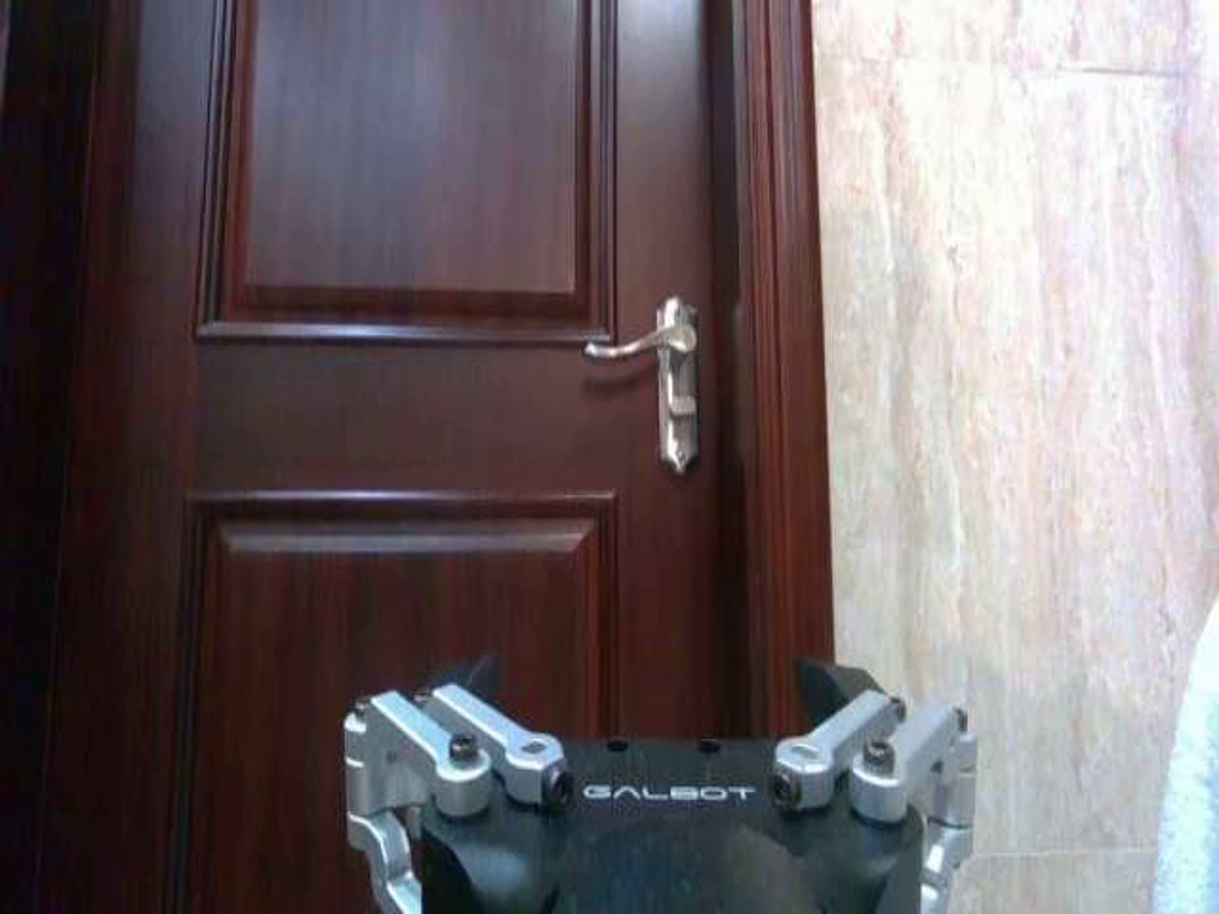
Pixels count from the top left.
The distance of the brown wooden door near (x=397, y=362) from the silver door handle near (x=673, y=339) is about 30 cm.
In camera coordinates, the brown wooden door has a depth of 67 cm.
